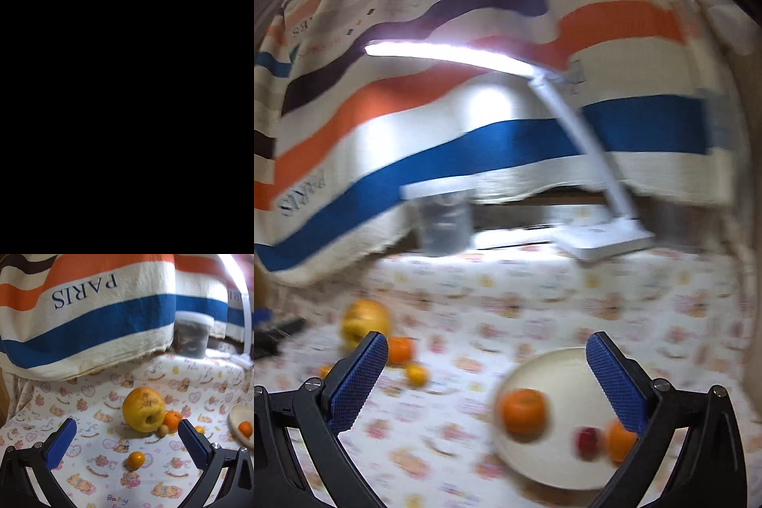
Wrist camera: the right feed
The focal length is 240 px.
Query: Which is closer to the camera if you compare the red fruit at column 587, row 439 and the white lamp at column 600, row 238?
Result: Out of the red fruit at column 587, row 439 and the white lamp at column 600, row 238, closest to the camera is the red fruit.
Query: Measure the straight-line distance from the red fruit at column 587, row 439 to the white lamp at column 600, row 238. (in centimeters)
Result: The Euclidean distance from the red fruit at column 587, row 439 to the white lamp at column 600, row 238 measures 21.9 cm.
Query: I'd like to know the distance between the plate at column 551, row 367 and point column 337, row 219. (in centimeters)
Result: The distance from the plate at column 551, row 367 to point column 337, row 219 is 37.5 cm.
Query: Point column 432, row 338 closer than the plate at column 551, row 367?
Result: No.
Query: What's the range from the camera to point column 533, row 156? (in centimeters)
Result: Along the camera's viewing axis, point column 533, row 156 is 32.2 cm out.
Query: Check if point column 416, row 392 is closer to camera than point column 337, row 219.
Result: Yes.
